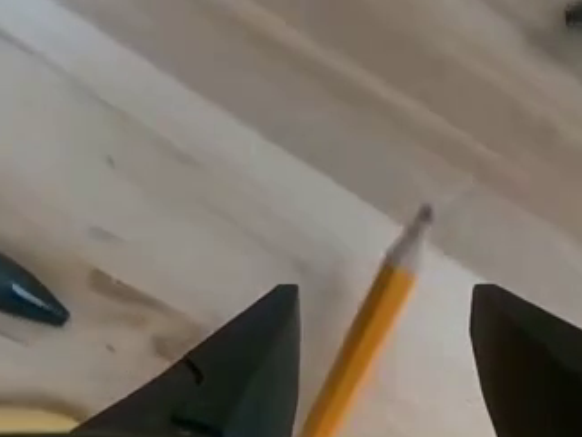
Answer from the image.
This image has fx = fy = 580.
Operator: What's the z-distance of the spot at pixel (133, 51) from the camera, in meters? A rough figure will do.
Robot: 0.11 meters
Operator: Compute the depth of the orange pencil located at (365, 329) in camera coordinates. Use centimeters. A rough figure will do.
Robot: 12 centimeters
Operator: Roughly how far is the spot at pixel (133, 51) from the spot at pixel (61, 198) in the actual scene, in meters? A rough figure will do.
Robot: 0.03 meters
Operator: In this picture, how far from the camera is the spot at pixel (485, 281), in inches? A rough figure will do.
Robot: 5 inches
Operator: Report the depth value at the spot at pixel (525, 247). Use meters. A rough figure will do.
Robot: 0.12 meters
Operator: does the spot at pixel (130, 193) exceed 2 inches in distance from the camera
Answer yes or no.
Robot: yes
